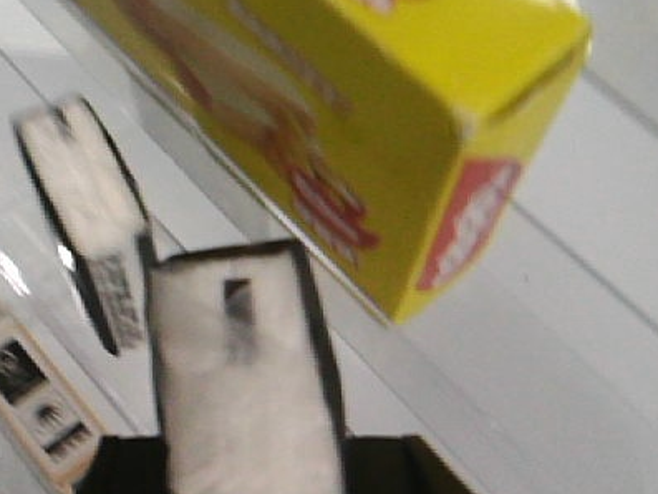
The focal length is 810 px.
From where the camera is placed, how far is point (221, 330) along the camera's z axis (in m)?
0.101

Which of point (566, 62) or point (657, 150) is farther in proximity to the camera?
point (657, 150)

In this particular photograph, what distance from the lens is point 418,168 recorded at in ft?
0.575

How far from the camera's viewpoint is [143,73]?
25.5 centimetres

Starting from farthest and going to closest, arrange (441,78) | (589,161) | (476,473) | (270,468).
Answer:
(589,161) > (476,473) > (441,78) > (270,468)

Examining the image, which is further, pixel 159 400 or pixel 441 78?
pixel 441 78

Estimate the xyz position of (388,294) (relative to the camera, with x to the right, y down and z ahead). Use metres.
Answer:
(0.016, 0.013, 0.219)

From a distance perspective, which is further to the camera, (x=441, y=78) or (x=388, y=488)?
(x=441, y=78)

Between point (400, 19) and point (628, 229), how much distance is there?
1.048ft

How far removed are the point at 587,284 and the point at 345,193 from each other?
259mm

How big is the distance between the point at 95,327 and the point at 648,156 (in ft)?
1.106

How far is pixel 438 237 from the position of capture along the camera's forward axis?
19.3 cm

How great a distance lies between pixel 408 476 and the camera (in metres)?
0.107

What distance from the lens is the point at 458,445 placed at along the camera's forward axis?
14.56 inches

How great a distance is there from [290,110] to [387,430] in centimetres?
21.3

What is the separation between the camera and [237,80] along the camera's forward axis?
0.687 ft

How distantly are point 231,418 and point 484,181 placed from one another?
10.5 centimetres

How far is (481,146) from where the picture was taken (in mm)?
167

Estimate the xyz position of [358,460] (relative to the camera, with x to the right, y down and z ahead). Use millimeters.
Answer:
(4, 28, 109)

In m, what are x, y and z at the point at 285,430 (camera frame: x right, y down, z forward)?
(-0.005, 0.022, 0.096)

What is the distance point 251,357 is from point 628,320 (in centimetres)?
35.6

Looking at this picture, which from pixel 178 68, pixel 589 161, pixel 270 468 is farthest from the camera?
pixel 589 161

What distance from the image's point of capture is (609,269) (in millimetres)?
434
